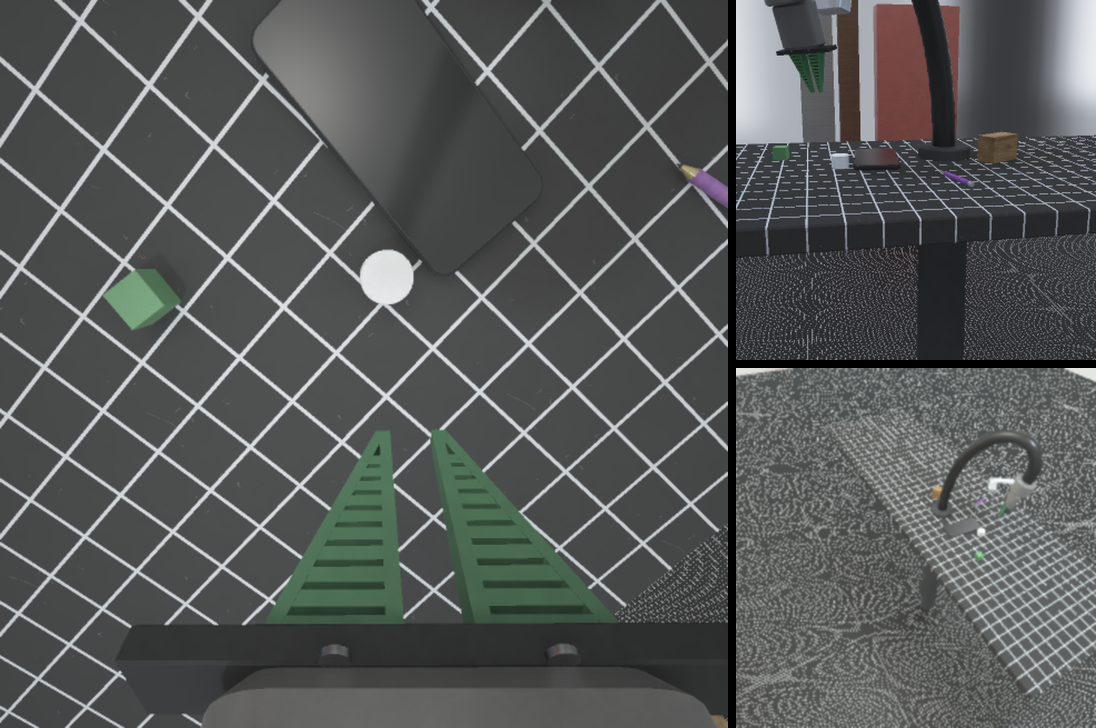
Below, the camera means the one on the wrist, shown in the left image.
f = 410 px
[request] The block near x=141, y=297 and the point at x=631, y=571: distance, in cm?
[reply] 34.6 cm
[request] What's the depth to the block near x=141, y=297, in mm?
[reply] 203 mm
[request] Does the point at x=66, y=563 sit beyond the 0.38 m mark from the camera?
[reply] no
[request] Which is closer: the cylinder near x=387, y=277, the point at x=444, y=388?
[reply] the cylinder near x=387, y=277
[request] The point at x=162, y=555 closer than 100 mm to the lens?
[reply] no
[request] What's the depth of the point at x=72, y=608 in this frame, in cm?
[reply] 27.2 cm
